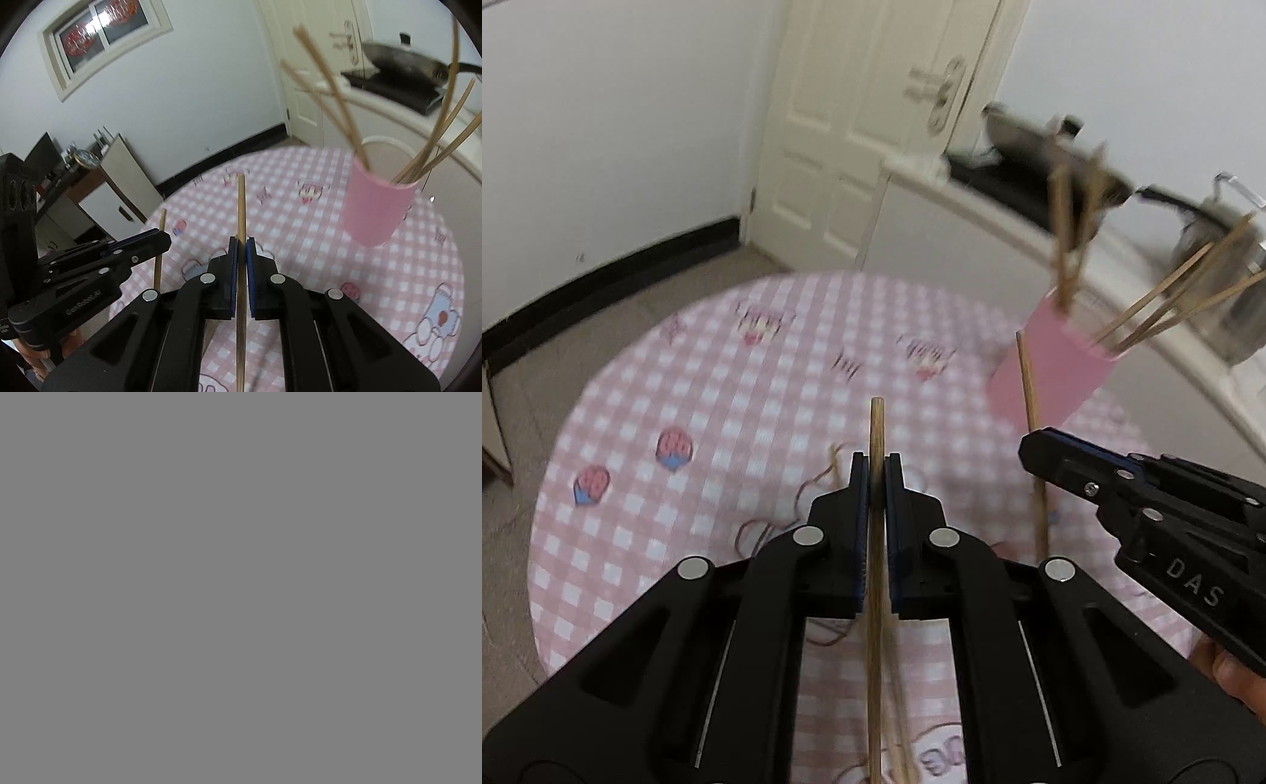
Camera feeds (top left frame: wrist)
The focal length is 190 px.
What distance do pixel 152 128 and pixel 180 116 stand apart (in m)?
0.239

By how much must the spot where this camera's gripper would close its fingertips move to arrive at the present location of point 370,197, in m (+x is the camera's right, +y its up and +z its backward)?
(0.120, 0.036, -0.013)

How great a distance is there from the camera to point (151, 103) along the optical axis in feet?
3.788

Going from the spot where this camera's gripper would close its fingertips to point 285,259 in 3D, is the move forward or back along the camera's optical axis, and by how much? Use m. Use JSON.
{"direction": "forward", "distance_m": 0.084}

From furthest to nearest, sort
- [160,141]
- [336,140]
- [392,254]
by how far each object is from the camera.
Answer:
1. [160,141]
2. [336,140]
3. [392,254]

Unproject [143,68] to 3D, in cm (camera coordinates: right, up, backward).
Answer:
(-68.6, 92.1, -96.8)

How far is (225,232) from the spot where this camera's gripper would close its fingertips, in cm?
14.2

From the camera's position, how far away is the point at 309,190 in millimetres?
276

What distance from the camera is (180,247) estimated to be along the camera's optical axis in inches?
10.67

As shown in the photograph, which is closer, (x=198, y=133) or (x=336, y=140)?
(x=336, y=140)

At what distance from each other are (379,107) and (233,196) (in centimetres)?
37.6

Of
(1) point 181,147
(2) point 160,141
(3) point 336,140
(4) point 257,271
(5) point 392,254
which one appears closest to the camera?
(4) point 257,271

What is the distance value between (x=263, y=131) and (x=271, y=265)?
170.1 cm

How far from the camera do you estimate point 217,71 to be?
1.183 meters

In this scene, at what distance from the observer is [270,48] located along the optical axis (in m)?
1.120

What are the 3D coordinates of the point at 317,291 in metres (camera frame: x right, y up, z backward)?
(0.085, -0.104, -0.174)

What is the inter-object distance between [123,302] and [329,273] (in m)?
0.303

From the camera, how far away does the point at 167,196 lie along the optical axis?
5.234ft

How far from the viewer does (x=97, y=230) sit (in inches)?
58.06

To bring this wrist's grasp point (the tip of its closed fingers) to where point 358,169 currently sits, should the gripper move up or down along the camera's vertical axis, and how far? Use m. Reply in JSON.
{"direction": "up", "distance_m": 0.062}

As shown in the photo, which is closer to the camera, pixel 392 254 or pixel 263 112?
pixel 392 254

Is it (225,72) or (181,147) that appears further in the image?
(181,147)

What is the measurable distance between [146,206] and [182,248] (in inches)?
40.31

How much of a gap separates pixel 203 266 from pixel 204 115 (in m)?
1.376

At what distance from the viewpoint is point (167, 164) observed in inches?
59.04

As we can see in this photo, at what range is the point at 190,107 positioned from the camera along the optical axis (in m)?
1.294

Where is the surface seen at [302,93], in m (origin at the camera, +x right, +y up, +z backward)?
(0.466, 0.766, -1.173)
